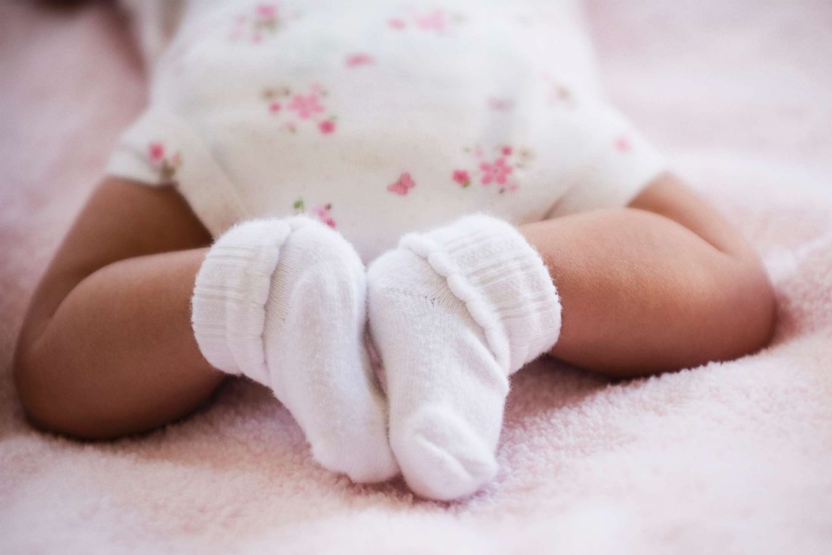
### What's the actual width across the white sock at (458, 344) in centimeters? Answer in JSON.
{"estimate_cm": 5.9}

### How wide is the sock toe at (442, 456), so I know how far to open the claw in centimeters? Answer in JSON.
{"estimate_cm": 3.3}

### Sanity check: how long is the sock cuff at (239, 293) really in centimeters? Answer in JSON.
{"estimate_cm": 5.1}

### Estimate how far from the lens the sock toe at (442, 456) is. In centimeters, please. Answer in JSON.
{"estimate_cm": 30.3}

